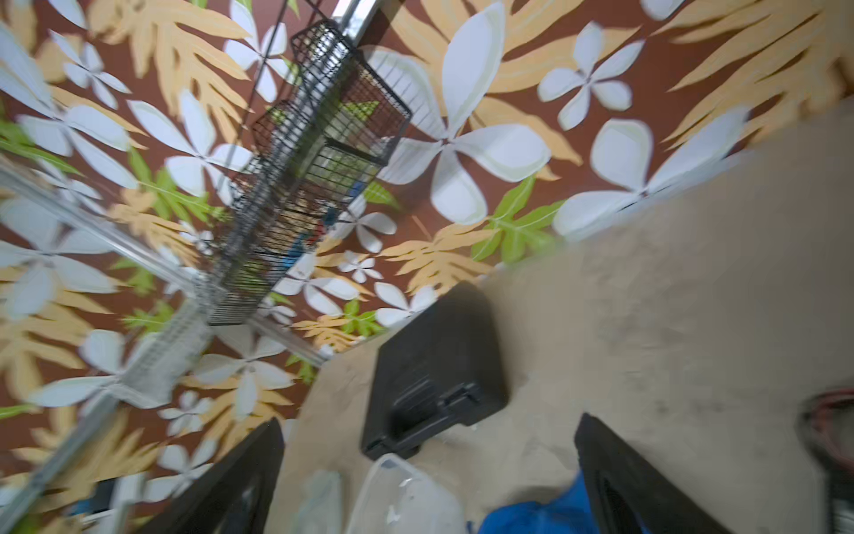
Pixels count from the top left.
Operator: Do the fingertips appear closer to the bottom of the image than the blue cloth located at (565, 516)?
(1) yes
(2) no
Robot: (2) no
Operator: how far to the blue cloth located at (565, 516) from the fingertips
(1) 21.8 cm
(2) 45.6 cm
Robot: (1) 21.8 cm
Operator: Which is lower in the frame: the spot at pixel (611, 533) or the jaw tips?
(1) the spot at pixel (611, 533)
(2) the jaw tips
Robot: (1) the spot at pixel (611, 533)
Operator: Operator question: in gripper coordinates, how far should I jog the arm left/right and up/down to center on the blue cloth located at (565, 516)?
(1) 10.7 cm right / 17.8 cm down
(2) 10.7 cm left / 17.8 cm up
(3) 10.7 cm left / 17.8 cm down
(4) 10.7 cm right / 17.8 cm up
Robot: (1) 10.7 cm right / 17.8 cm down
